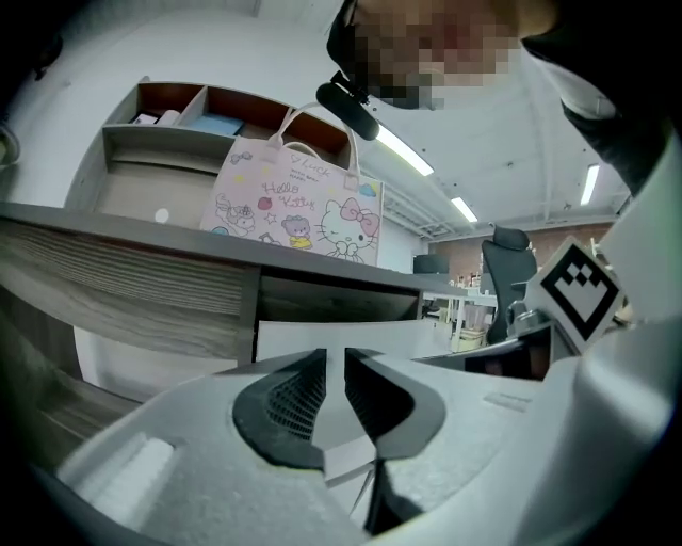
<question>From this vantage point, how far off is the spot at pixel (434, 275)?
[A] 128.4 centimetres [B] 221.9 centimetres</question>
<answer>B</answer>
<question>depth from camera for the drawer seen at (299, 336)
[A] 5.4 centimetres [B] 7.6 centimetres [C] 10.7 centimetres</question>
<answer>C</answer>
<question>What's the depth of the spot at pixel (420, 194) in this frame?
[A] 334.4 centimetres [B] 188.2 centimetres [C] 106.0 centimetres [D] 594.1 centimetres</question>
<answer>A</answer>
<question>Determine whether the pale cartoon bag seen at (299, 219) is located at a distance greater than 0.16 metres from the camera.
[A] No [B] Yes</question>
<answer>B</answer>
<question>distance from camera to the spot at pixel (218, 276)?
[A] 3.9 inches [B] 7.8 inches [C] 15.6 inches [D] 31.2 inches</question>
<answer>A</answer>
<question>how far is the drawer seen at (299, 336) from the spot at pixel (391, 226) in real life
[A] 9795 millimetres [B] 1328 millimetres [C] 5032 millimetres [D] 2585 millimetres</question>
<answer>C</answer>
